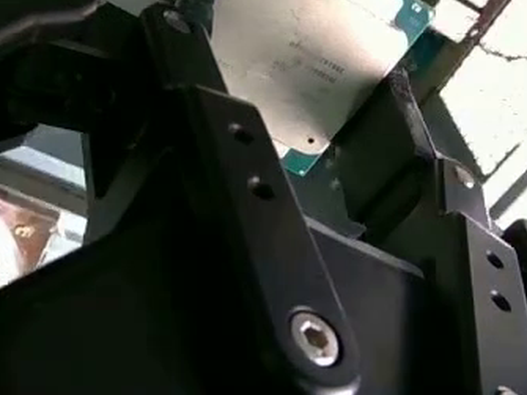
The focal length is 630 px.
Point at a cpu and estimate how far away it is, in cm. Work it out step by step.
Location: (313, 32)
Edge pixels: (214, 3), (369, 94)
Size in pixels = √((369 - 214)² + (94 - 3)²) = 180 px
True size ≈ 4.3 cm
Depth = focal length · true size / size in pixels = 630 · 4.3 / 180 = 15.1 cm
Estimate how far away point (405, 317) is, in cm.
9.0
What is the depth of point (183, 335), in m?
0.070
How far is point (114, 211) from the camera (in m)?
0.103
